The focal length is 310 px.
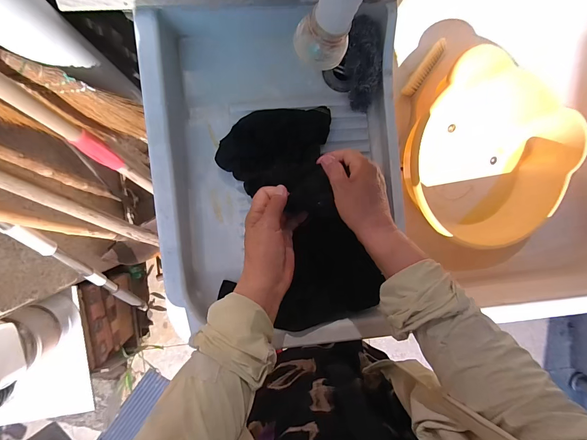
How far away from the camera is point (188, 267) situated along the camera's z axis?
444 mm

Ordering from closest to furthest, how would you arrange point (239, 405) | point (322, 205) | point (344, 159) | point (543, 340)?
1. point (239, 405)
2. point (344, 159)
3. point (322, 205)
4. point (543, 340)

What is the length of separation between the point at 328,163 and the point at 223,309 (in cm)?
20.9

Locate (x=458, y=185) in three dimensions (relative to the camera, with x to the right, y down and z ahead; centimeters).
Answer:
(34.1, -7.1, 63.2)

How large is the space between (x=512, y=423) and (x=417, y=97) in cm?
52.7

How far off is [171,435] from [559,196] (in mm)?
718

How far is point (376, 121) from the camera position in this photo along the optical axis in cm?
48.4

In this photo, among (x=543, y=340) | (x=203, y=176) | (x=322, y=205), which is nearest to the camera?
(x=322, y=205)

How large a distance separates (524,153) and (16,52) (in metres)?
0.868

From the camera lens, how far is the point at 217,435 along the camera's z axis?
0.265 meters

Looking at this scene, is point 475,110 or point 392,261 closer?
point 392,261

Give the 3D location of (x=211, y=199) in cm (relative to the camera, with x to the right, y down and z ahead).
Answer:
(-12.3, -3.2, 46.0)

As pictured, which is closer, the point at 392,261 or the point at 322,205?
the point at 392,261

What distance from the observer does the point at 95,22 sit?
77.3 cm

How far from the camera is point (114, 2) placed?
0.367m

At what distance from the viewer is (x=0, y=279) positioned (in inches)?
23.93

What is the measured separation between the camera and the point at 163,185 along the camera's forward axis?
400 mm

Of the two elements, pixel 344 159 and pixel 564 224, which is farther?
pixel 564 224

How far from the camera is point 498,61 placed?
1.763 feet

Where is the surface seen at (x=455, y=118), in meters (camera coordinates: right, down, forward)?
(0.320, -0.201, 0.604)

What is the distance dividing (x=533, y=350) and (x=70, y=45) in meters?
2.027

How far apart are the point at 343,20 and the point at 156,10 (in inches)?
11.21

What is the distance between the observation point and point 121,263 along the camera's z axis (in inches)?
42.05
